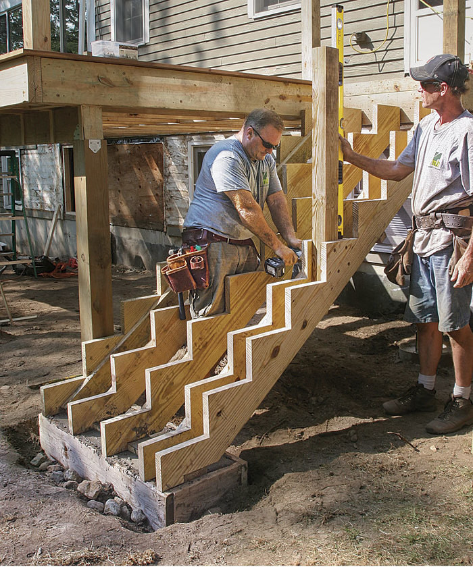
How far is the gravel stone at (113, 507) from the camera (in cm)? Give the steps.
Edge pixels: (112, 498), (112, 515)
Physical size: about 10.8 cm
Size in pixels = 515 - 498 = 17 px
Focal length: about 590 px
Depth = focal length * physical size / size in pixels = 590 * 10.8 / 17 = 374.8 cm
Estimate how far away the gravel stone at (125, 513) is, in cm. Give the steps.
Edge pixels: (126, 504), (126, 520)
Physical size: about 10.0 cm
Size in pixels = 520 - 504 = 16 px
Depth = focal length * physical size / size in pixels = 590 * 10.0 / 16 = 368.8 cm
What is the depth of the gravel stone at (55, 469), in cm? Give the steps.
Edge pixels: (47, 469), (63, 468)
Physical size: about 11.7 cm
Size in pixels = sqrt((63 - 47)^2 + (469 - 468)^2) = 16 px
Depth = focal length * physical size / size in pixels = 590 * 11.7 / 16 = 431.4 cm
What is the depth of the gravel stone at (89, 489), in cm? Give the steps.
Edge pixels: (76, 488), (102, 488)
Physical size: about 17.4 cm
Size in pixels = 102 - 76 = 26 px
Depth = focal length * physical size / size in pixels = 590 * 17.4 / 26 = 394.8 cm
